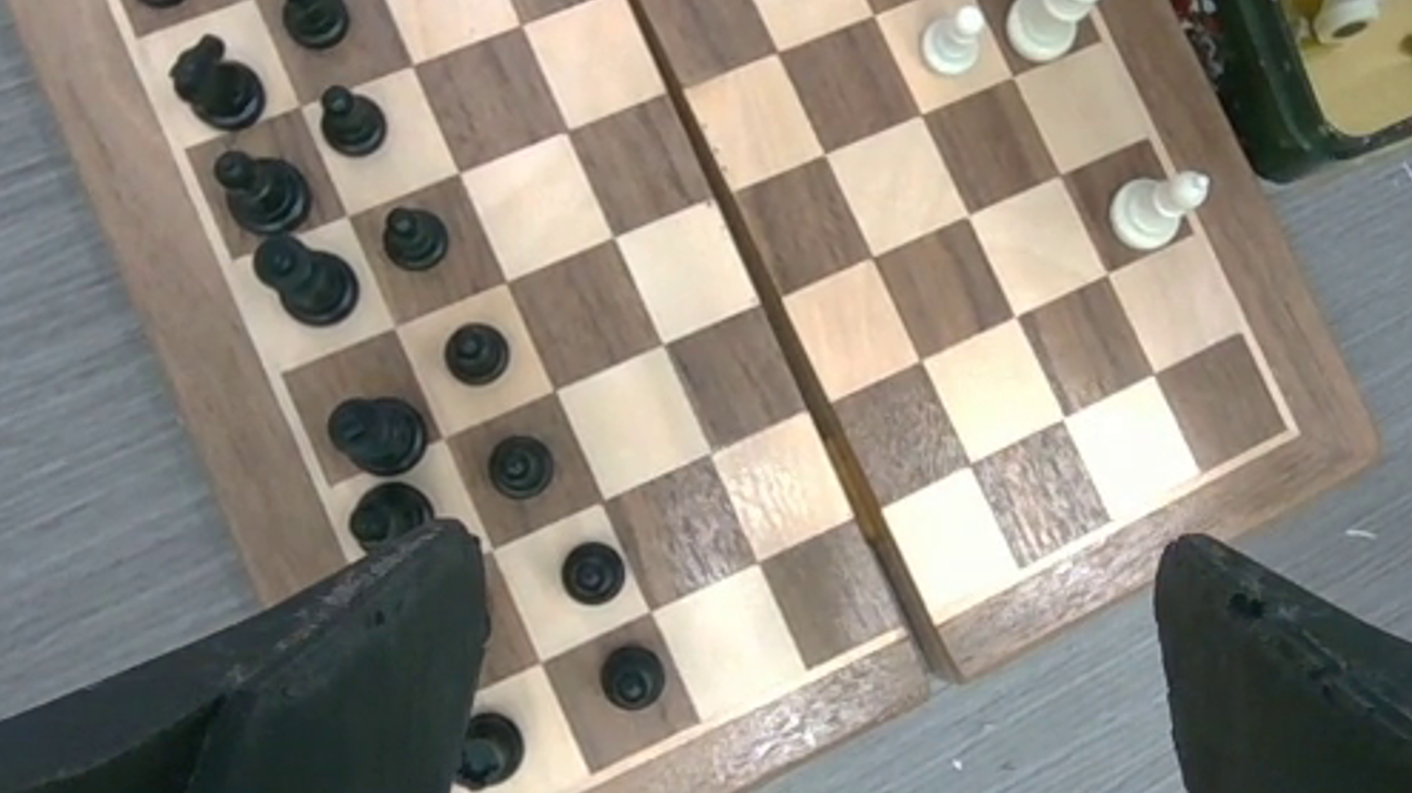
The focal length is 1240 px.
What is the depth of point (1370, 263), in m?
0.389
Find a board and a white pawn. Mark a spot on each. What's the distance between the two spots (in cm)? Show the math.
Board: pixel (494, 55), depth ≈ 32.0 cm
White pawn: pixel (1150, 201), depth ≈ 33.7 cm
Offset across the image ≈ 17.8 cm
Depth offset = 33.7 - 32.0 = 1.7 cm
Straight-line distance = √(offset across the image² + depth offset²) = √(17.8² + 1.7²) = 17.9 cm
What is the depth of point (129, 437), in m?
0.320
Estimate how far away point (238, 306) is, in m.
0.304
